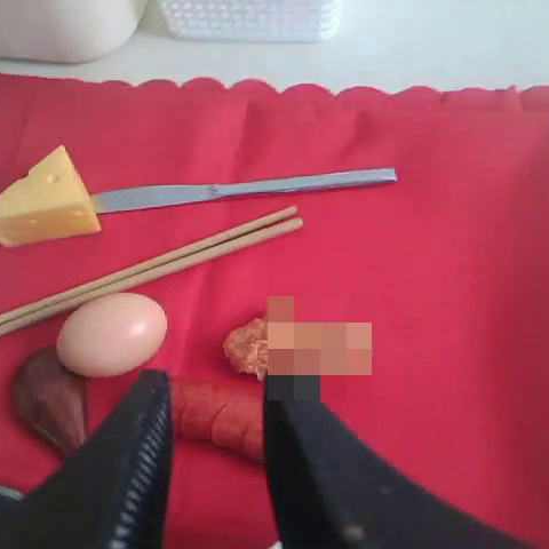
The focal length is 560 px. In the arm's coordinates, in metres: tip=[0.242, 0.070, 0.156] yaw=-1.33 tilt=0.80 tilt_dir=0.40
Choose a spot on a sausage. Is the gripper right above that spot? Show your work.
Sausage: pixel (228, 414)
Spot straight below the gripper: (261, 469)
Gap right in the image ≈ -0.014 m
Gap up in the image ≈ 0.023 m
Image right, in the arm's axes = (cos(yaw), sin(yaw)) = (cos(-1.33), sin(-1.33)) = (0.238, -0.971)
Image up, in the arm's axes = (-sin(yaw), cos(yaw)) = (0.971, 0.238)
Move = gap right · image right + gap up · image up = -0.014 · (0.238, -0.971) + 0.023 · (0.971, 0.238) = (0.019, 0.019) m
New position = tip + move = (0.242, 0.070) + (0.019, 0.019) = (0.261, 0.089) m
Distance to move = √(0.019² + 0.019²) = 0.027 m
Lined up (within 0.02 m)? 0.027 ≥ 0.02, so no
